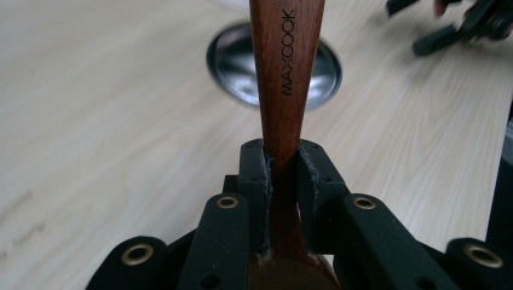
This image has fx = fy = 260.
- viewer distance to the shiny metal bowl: 27.4 centimetres
